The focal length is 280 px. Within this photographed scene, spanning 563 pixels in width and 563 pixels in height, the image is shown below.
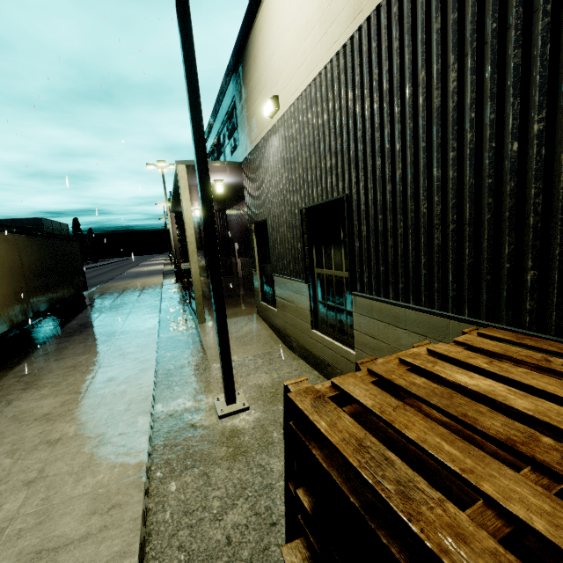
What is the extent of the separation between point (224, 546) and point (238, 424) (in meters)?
1.81

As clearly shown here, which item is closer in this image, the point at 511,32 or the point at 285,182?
the point at 511,32

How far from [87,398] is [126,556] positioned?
3.57 metres

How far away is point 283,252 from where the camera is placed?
679 cm

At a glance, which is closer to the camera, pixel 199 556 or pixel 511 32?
pixel 511 32

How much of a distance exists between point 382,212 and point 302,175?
7.66 ft

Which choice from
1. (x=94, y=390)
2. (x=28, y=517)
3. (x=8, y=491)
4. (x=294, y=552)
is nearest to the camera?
(x=294, y=552)

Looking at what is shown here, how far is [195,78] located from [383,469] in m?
5.07

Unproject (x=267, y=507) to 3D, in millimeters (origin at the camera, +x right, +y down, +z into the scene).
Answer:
(-147, 2436, 3039)

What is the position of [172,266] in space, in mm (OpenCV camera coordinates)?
(-17608, -2495, 45625)

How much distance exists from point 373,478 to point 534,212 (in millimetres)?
2297

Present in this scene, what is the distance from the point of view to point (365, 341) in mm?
4289

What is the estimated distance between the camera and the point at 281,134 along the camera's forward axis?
5996mm

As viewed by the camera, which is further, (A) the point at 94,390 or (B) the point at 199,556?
(A) the point at 94,390

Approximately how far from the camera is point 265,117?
22.0 feet

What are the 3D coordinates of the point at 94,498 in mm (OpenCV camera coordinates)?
(-2036, 2362, 3066)

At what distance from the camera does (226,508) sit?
3.07m

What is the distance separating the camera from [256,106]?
281 inches

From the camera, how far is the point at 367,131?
3652 millimetres

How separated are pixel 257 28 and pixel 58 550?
9210mm

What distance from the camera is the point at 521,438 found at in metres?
1.18

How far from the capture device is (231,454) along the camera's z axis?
3.85 m

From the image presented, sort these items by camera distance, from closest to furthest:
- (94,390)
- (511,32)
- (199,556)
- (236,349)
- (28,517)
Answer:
1. (511,32)
2. (199,556)
3. (28,517)
4. (94,390)
5. (236,349)
